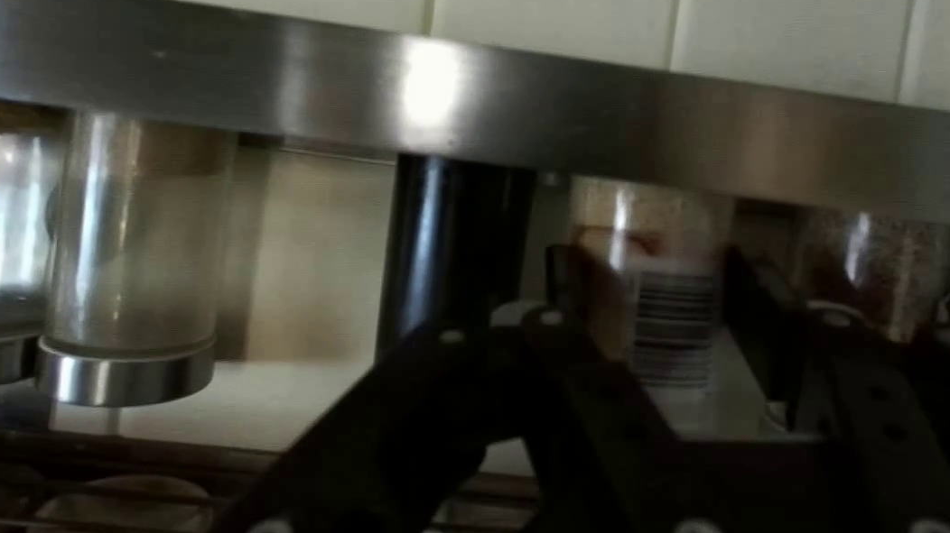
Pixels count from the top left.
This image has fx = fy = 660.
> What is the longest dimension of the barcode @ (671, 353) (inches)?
1.1 in.
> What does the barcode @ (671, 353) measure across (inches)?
0.8 in.
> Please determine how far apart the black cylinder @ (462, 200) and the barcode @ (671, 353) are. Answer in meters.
0.066 m.
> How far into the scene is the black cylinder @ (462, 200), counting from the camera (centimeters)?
17.6 cm.
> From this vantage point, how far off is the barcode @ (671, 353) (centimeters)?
16.0 cm.
